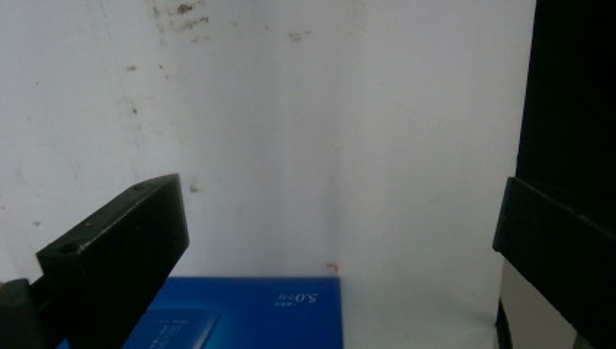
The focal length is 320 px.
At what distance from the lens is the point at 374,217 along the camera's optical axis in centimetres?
26.1

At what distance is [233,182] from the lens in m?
0.259

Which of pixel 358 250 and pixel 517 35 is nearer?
pixel 517 35

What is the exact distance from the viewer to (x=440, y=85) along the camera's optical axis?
227 mm

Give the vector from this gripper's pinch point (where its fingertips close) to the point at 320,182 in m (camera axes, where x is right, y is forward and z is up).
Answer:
(0.000, 0.141, 0.001)

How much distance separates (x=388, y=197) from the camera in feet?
0.836

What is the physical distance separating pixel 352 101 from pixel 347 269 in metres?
0.144

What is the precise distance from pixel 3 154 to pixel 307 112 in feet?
0.854

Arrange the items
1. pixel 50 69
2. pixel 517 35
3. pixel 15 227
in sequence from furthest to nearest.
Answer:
1. pixel 15 227
2. pixel 50 69
3. pixel 517 35

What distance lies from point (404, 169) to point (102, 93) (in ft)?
0.799

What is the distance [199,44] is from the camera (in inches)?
9.01

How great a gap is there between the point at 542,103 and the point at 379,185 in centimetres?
14.9

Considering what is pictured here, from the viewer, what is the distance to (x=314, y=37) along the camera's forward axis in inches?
8.76

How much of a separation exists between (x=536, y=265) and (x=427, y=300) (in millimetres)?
222

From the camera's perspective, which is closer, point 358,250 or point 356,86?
point 356,86

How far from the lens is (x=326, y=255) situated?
274 millimetres

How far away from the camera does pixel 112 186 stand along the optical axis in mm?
268

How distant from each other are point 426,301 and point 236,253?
0.576 ft

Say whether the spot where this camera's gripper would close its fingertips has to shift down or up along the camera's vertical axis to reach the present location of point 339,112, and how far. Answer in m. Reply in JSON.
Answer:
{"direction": "up", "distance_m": 0.054}

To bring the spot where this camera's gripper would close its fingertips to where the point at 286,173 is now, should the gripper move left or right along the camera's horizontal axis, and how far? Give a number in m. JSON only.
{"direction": "left", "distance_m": 0.027}

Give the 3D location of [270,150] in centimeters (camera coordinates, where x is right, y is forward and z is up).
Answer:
(-2.9, 24.9, 1.9)

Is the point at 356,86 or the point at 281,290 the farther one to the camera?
the point at 281,290

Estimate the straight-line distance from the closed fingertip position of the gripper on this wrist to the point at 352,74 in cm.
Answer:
14.2

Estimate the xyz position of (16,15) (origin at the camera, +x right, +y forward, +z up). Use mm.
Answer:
(-214, 231, 117)

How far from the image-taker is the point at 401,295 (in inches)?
11.08

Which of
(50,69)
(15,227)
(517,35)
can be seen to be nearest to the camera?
(517,35)

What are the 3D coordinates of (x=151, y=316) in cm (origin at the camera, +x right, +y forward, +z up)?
(-12.1, 24.3, -10.9)
